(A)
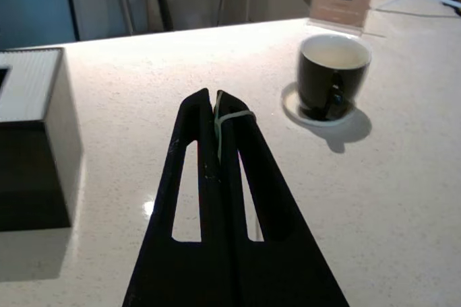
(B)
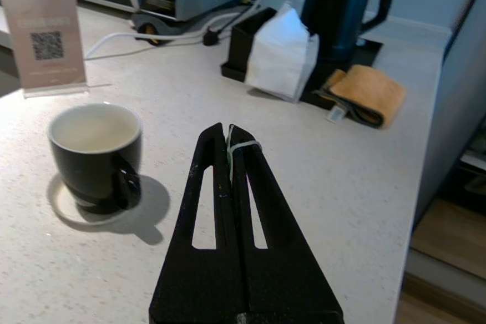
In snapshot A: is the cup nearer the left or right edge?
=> right
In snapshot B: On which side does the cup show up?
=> left
